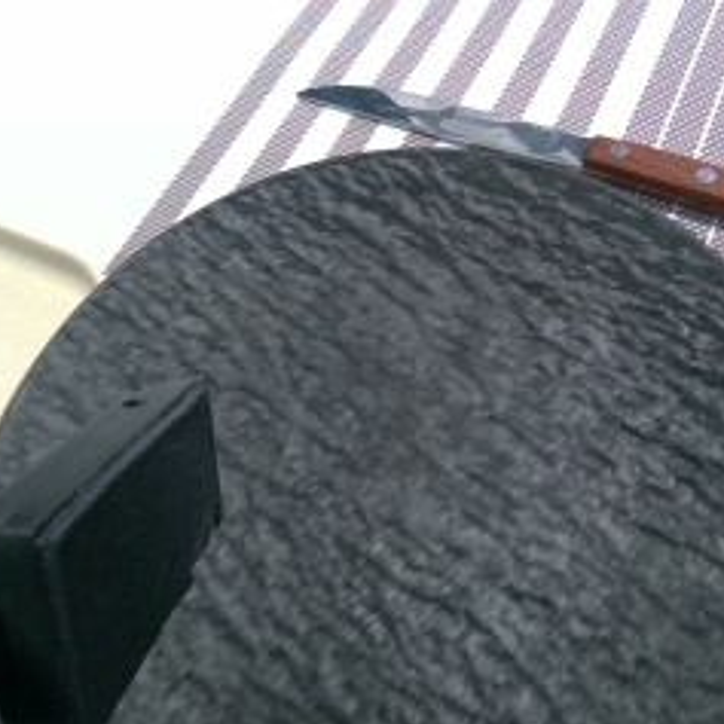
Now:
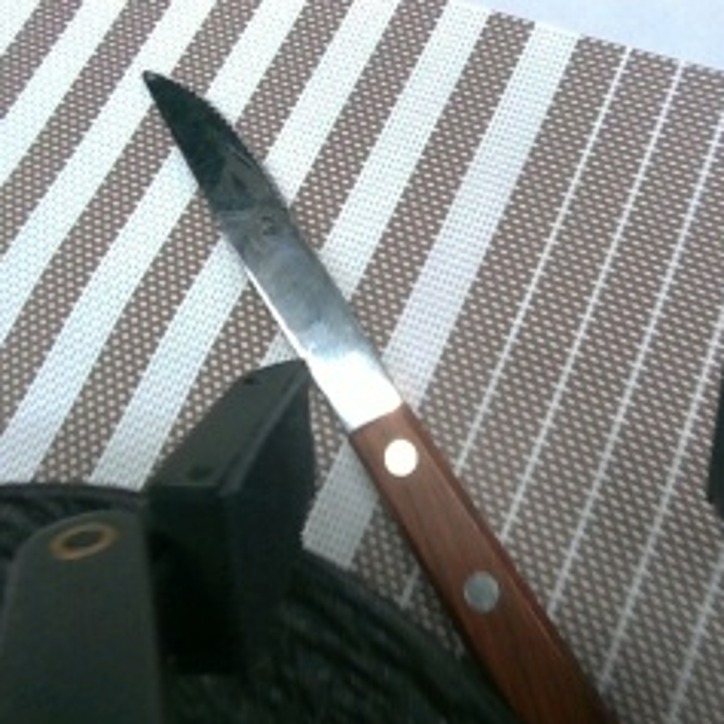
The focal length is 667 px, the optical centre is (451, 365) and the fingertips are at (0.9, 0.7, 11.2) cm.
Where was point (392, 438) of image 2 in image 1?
[610, 145]
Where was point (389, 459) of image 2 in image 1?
[613, 152]
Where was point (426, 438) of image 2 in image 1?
[629, 143]
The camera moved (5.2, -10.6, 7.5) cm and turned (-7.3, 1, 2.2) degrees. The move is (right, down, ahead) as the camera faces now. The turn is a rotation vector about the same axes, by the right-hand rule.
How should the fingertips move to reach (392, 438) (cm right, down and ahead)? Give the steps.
In image 1: (610, 145)
Lens distortion: small
Without the rotation = (610, 145) rotated by (7.3, -1, -2.2) degrees = (595, 41)
Disparity in y = 41 - 438 = -397 px
Pixels from centre = 41 - 365 = -324 px
Depth = (focal length · move down - pixels from centre · move ahead) / disparity = (667 · (-10.6) - (-324) · 7.5) / (-397) = (-7070.2 - (-2430)) / (-397) = -4640.2 / (-397) = 11.7 cm
Right of the camera = (x - centre x) · depth / focal length = (392 - 451) · 11.7 / 667 = -1.0 cm
Down from the camera = (y - centre y) · depth / focal length = (438 - 365) · 11.7 / 667 = 1.3 cm
From the fingertips = (right, down, depth) - fingertips = (-1.0, 1.3, 11.7) - (0.9, 0.7, 11.2) = (-1.9, 0.6, 0.5) cm
Between the fingers? yes
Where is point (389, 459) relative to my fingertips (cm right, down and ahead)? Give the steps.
In image 1: (613, 152)
Lens distortion: small
Without the rotation = (613, 152) rotated by (7.3, -1, -2.2) degrees = (598, 49)
Disparity in y = 49 - 459 = -410 px
Pixels from centre = 49 - 365 = -316 px
Depth = (focal length · move down - pixels from centre · move ahead) / disparity = (667 · (-10.6) - (-316) · 7.5) / (-410) = (-7070.2 - (-2370)) / (-410) = -4700.2 / (-410) = 11.5 cm
Right of the camera = (x - centre x) · depth / focal length = (389 - 451) · 11.5 / 667 = -1.1 cm
Down from the camera = (y - centre y) · depth / focal length = (459 - 365) · 11.5 / 667 = 1.6 cm
From the fingertips = (right, down, depth) - fingertips = (-1.1, 1.6, 11.5) - (0.9, 0.7, 11.2) = (-2.0, 0.9, 0.3) cm
Between the fingers? maybe
